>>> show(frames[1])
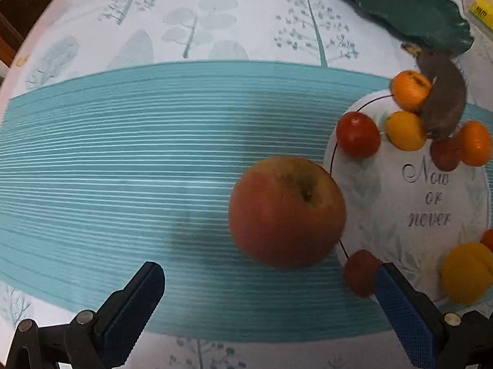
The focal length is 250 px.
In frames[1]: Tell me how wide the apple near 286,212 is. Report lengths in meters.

0.07 metres.

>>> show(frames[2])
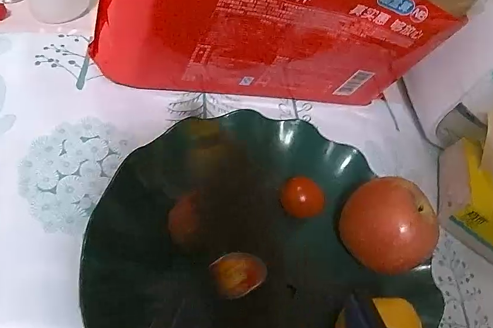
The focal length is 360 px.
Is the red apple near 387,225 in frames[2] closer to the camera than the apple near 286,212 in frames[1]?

No.

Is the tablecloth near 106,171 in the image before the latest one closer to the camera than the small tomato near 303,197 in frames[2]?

Yes.

